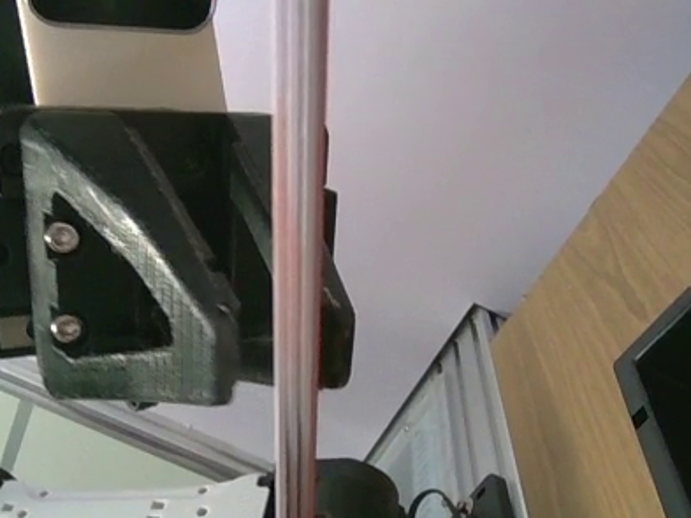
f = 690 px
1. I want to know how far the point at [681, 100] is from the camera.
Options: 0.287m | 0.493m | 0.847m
0.493m
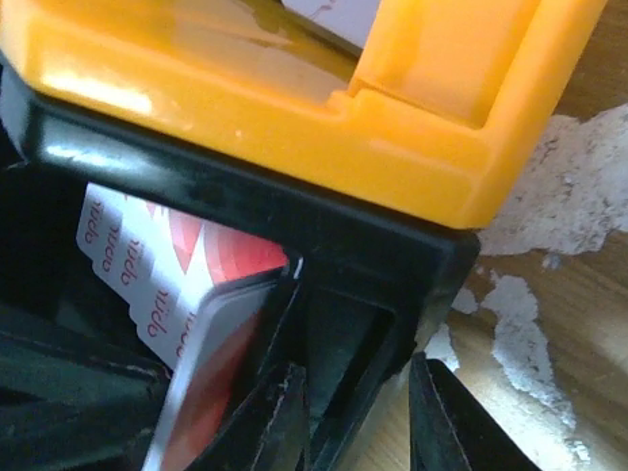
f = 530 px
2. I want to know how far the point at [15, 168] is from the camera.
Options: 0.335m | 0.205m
0.205m
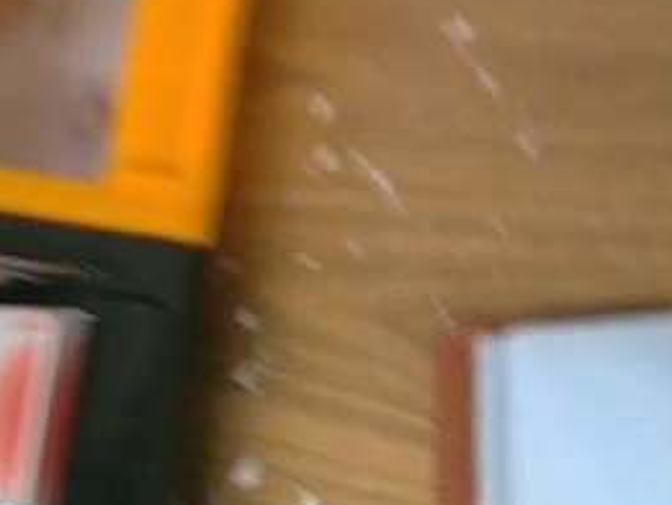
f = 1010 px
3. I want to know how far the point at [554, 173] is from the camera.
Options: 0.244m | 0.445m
0.244m
